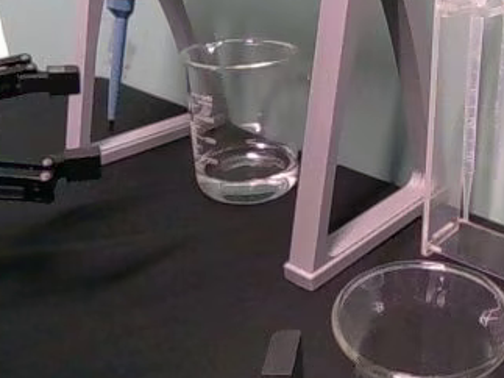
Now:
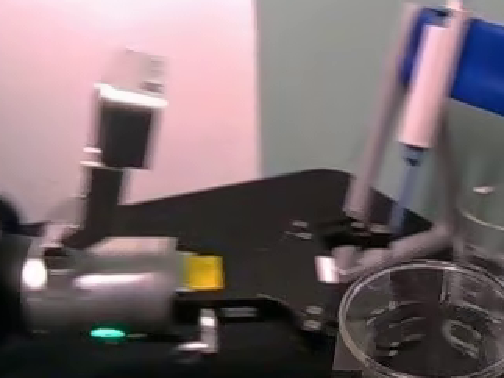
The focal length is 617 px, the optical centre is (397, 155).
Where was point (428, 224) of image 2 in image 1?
[188, 109]
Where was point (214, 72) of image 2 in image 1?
out of view
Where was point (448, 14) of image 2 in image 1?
out of view
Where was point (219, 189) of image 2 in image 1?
out of view
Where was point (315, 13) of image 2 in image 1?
out of view
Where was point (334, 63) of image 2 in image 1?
out of view
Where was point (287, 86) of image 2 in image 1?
out of view
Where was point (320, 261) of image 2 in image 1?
out of view
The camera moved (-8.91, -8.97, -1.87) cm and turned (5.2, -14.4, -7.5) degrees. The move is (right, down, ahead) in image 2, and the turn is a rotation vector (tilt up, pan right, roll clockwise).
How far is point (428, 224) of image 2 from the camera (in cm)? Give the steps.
In image 1: (188, 109)
Lens distortion: small
With the camera's turn undone = (188, 109) rotated by (-5.2, 14.4, 7.5) degrees = (354, 150)
Disparity in x = 354 - 428 = -74 px
Pixels from centre = 354 - 397 = -43 px
Depth = (focal length · move right - pixels from centre · move ahead) / disparity = (617 · (-8.91) - (-43) · (-1.87)) / (-74) = (-5497.47 - 80.41) / (-74) = -5577.88 / (-74) = 75.4 cm
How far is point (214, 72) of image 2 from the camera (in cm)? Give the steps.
In image 1: out of view, so can't triangulate
Depth by eye ≈ 105.4 cm
